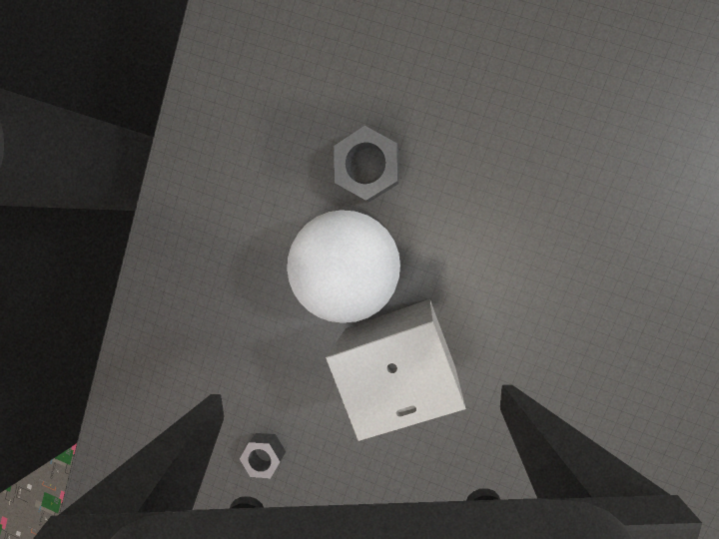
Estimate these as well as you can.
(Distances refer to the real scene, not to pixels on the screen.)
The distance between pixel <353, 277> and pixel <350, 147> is 8.7 centimetres.
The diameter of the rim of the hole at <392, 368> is 0.6 centimetres.
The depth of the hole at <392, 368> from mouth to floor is 0.7 centimetres.
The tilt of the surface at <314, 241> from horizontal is 37 deg.
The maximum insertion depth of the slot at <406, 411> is 0.5 centimetres.
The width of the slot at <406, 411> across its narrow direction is 0.4 centimetres.
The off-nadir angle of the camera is 10 deg.
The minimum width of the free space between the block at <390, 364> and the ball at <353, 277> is 0.8 centimetres.
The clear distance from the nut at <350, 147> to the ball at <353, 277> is 1.0 centimetres.
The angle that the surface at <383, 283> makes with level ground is 54 deg.
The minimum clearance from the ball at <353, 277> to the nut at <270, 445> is 10.7 centimetres.
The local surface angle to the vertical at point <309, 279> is 65 deg.
